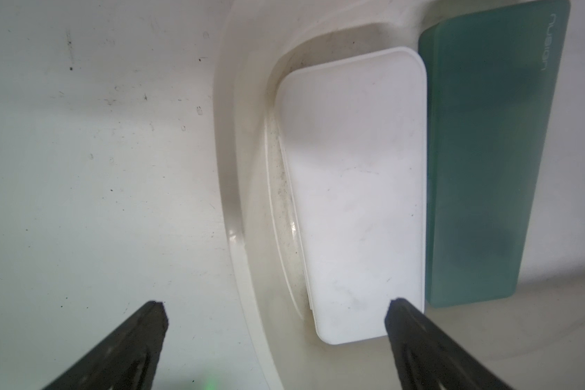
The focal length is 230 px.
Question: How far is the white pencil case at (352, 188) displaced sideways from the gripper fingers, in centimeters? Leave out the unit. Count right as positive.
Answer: +4.9

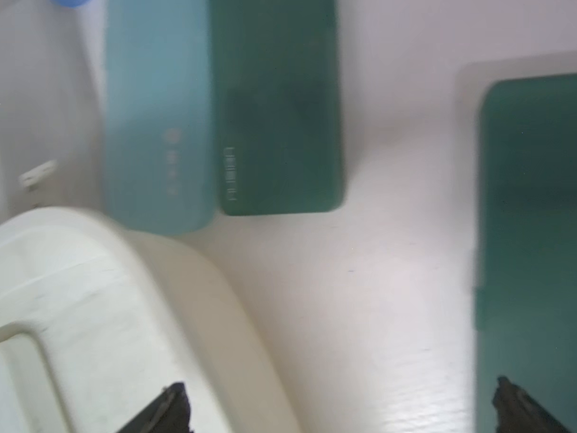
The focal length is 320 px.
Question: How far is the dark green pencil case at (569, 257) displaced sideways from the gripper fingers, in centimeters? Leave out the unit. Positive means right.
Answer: +10.1

